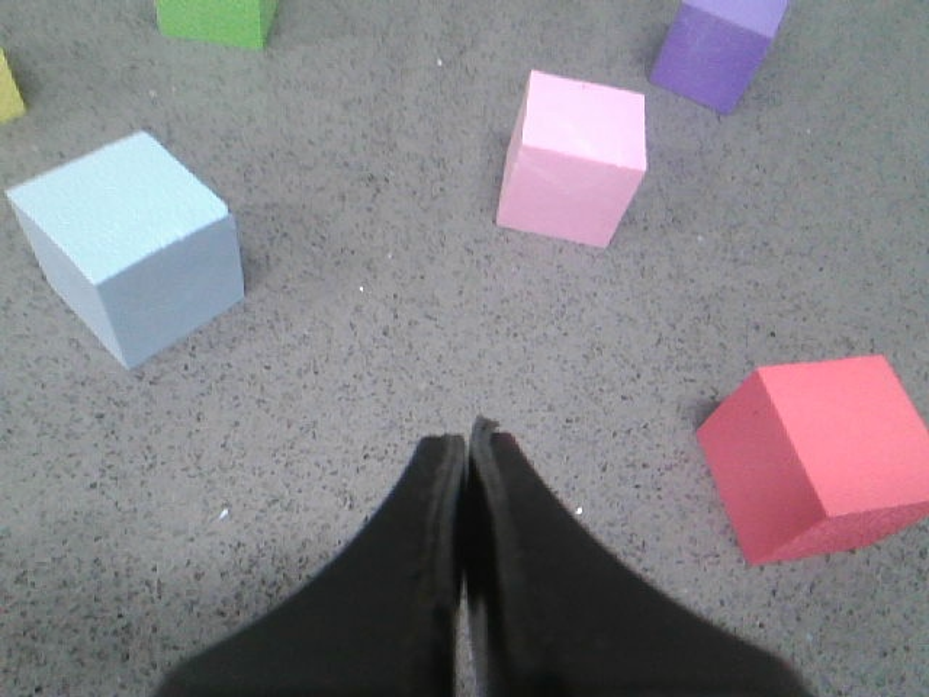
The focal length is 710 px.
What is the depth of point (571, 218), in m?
0.375
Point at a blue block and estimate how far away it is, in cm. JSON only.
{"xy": [134, 240], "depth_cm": 27.0}
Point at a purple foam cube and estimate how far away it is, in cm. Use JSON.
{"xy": [717, 39], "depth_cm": 44.6}
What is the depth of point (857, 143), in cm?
48.5
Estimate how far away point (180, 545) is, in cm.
26.8
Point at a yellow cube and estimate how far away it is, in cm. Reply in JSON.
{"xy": [10, 102], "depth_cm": 37.0}
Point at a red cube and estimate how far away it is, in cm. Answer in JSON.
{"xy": [817, 446], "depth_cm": 26.7}
